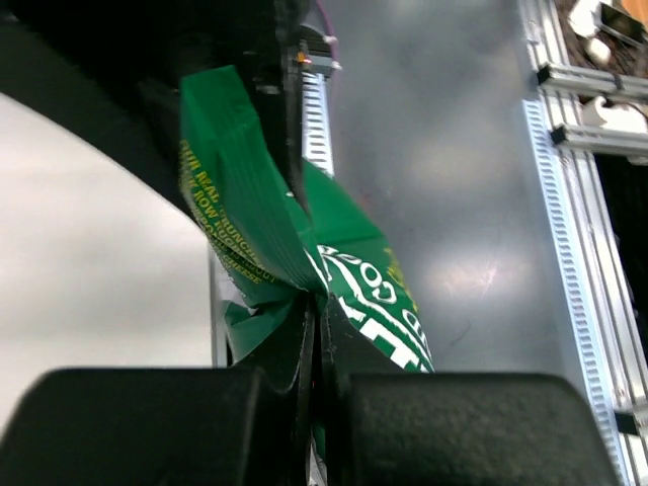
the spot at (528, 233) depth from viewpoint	56.7cm
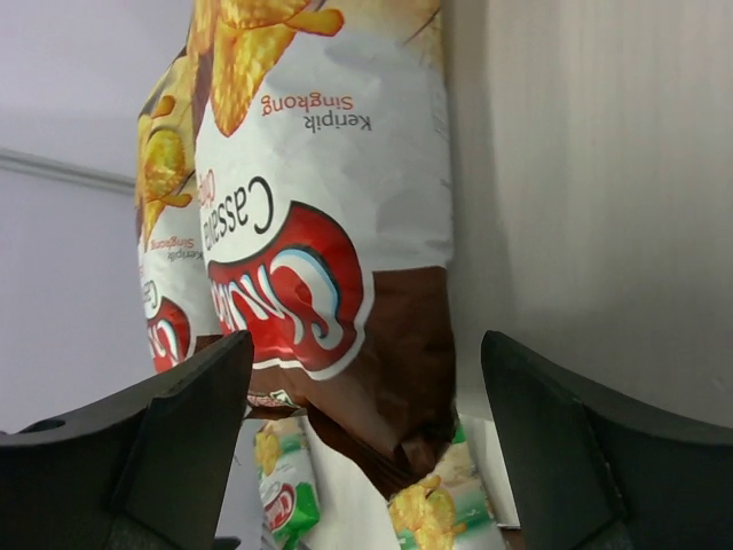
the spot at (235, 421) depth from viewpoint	12.9cm
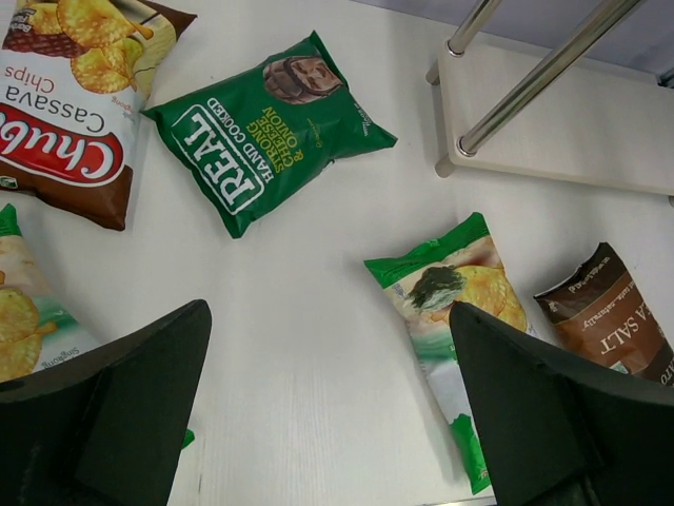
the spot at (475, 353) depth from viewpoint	12.4cm
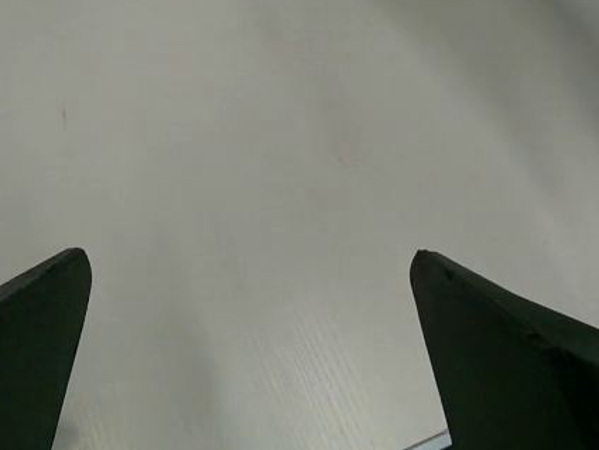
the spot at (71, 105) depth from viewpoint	41.5cm
